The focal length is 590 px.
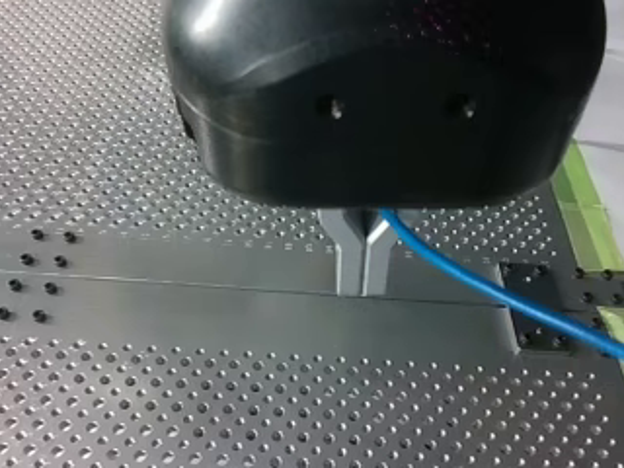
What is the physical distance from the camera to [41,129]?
667 mm

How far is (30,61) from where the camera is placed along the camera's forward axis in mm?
750

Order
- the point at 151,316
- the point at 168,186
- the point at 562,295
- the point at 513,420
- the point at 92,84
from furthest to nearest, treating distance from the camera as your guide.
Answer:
the point at 92,84
the point at 168,186
the point at 562,295
the point at 151,316
the point at 513,420

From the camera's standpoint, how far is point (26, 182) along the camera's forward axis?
2.008ft

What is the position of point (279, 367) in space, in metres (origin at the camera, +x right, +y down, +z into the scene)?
(-0.027, 0.113, 0.496)

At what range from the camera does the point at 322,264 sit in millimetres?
573

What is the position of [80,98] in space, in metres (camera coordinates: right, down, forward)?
(-0.272, -0.160, 0.710)

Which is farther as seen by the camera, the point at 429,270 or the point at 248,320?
the point at 429,270

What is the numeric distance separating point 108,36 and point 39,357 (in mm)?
489

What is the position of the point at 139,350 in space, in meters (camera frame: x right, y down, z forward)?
(-0.144, 0.097, 0.494)

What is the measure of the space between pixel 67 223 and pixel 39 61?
286 mm

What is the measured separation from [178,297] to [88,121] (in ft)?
0.90

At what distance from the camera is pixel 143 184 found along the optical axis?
0.62m

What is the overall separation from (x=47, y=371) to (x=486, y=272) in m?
0.41

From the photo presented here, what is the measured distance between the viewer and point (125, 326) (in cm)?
50.8

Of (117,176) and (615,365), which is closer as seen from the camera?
(615,365)

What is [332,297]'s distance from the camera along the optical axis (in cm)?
54.7

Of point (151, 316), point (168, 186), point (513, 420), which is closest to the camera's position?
point (513, 420)

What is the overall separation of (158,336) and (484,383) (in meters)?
0.28

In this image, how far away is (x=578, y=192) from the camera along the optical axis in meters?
0.68

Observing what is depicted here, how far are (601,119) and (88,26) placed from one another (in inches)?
27.31

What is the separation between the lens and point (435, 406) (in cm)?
48.2

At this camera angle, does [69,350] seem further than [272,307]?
No
